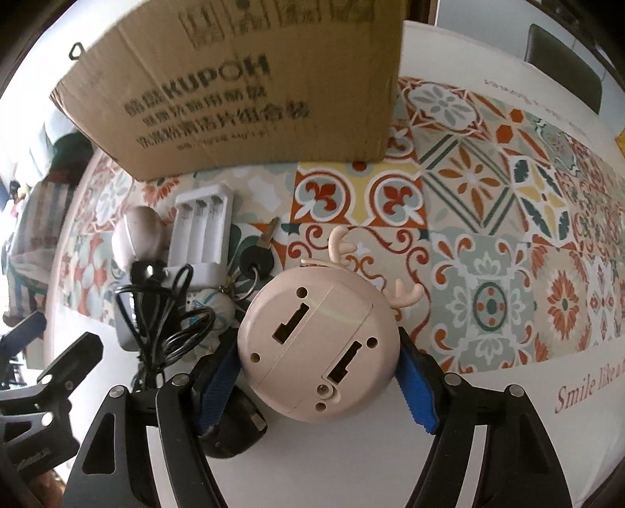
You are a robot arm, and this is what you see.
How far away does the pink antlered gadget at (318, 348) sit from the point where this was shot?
Around 8.6 cm.

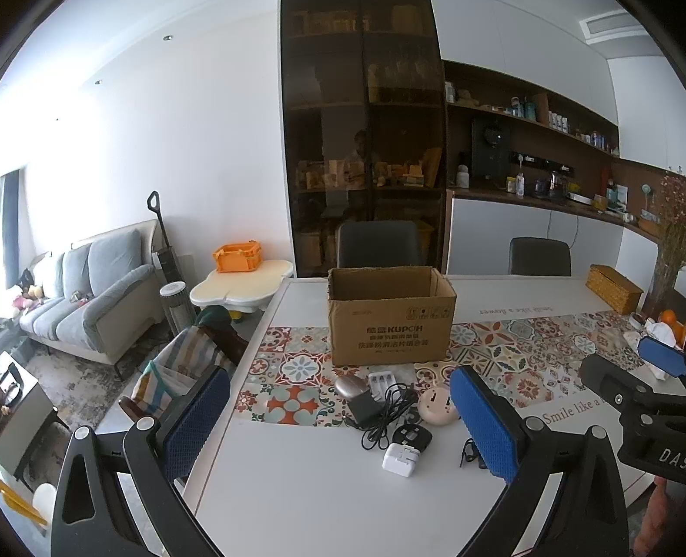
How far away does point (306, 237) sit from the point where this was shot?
Around 150.2 cm.

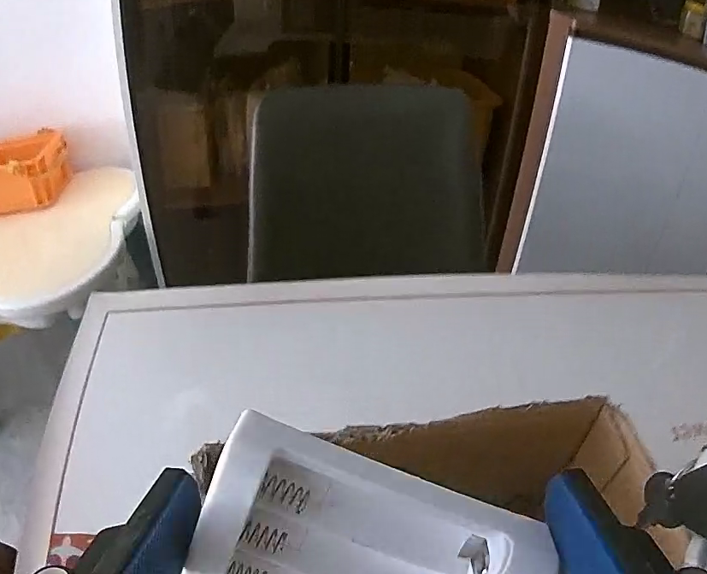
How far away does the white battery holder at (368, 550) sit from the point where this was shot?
Around 10.3 cm.

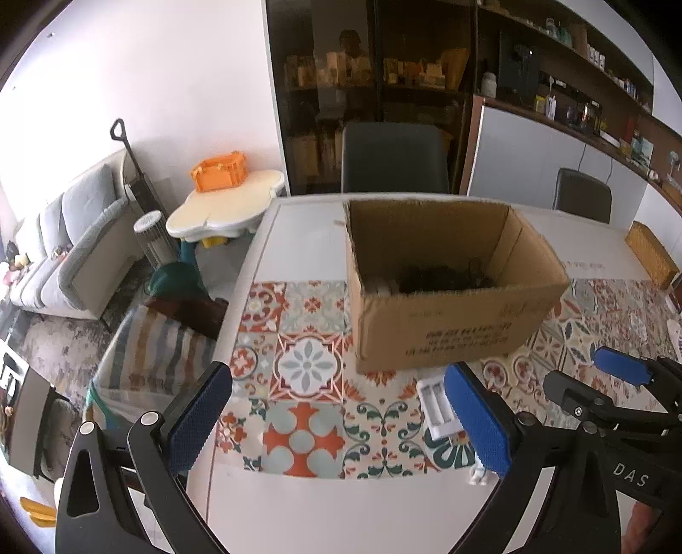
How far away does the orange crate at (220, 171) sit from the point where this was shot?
Around 119.1 cm.

